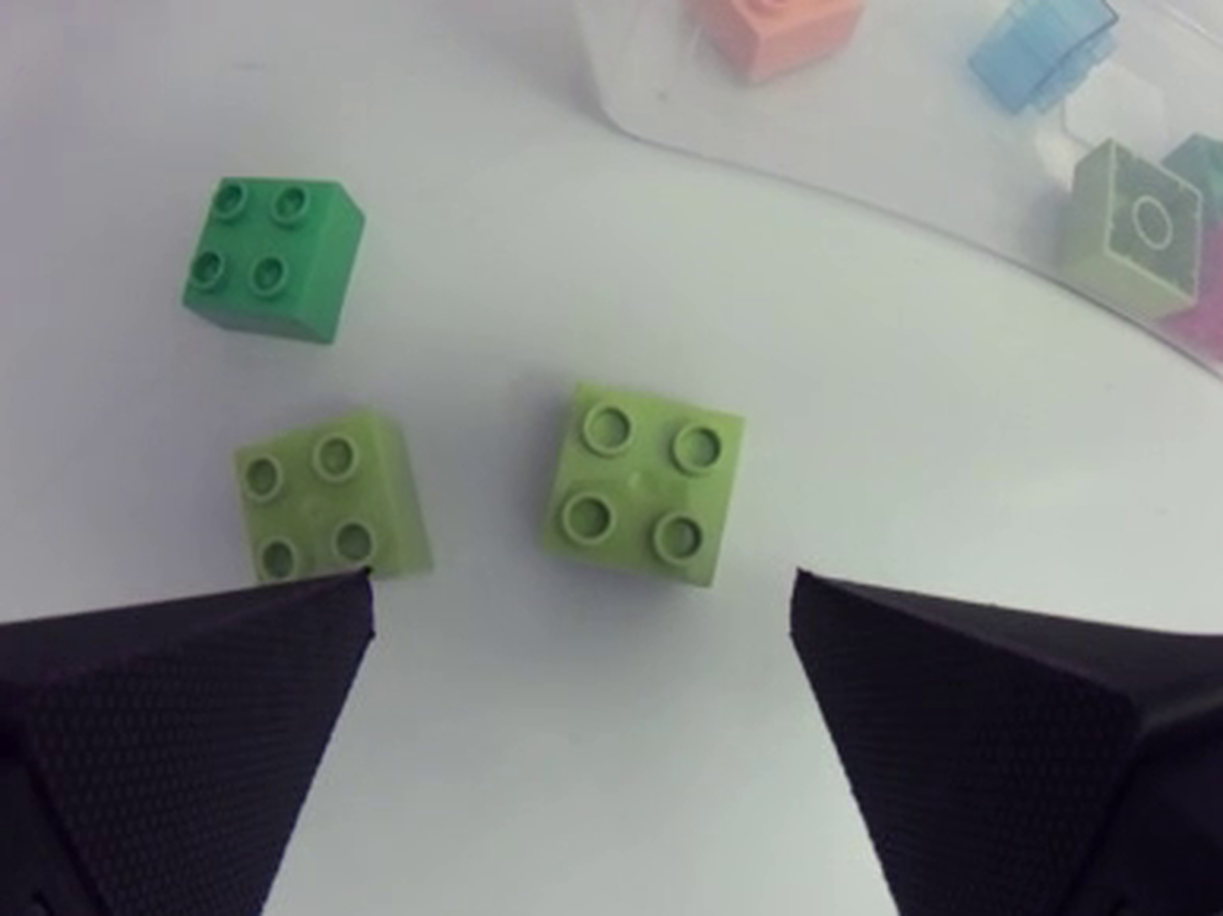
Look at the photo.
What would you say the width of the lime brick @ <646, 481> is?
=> Something like 3.1 cm.
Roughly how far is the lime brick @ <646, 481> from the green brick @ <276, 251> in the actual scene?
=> Estimated: 8.9 cm.
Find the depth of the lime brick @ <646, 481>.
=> Maybe 12.6 cm.
